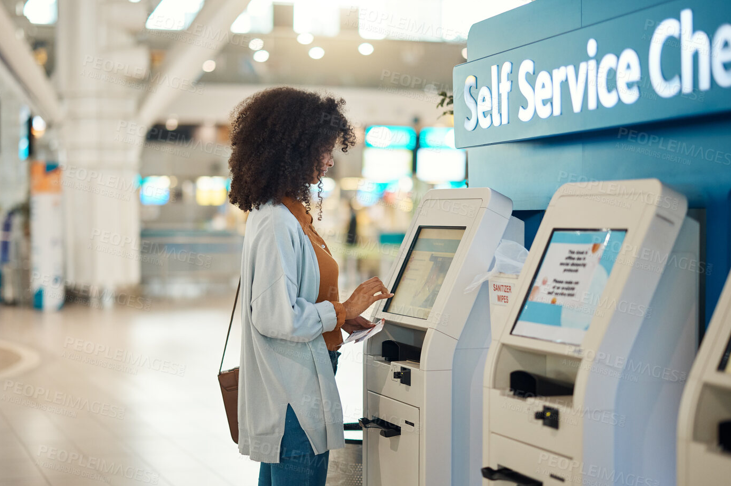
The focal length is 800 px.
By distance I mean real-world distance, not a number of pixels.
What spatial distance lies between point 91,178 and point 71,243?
3.59 feet

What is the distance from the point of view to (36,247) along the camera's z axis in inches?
442

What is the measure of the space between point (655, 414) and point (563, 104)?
3.24ft

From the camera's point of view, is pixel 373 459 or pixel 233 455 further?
pixel 233 455

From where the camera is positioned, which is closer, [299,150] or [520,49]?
[299,150]

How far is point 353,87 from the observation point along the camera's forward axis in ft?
60.8

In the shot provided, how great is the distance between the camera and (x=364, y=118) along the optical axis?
1843 cm

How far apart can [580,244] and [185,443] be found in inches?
134

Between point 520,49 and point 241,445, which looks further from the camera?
point 520,49

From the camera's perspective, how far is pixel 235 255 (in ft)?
51.7

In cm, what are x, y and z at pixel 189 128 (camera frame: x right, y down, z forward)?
(-399, -258, 1818)

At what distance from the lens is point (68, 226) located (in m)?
12.1

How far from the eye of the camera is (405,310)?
8.60ft

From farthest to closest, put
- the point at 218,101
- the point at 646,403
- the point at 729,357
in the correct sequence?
the point at 218,101
the point at 646,403
the point at 729,357

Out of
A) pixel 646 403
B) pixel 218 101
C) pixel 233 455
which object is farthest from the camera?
pixel 218 101

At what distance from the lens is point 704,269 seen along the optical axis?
2.09 metres

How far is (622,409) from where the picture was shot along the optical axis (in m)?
1.94

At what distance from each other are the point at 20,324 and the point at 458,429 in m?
8.84

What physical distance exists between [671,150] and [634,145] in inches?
6.3

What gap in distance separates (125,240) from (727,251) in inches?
431

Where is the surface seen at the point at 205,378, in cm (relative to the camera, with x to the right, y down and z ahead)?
(-134, 114, 671)

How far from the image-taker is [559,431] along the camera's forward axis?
1.93 m

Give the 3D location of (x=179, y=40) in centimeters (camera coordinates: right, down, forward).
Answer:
(-247, -268, 1066)
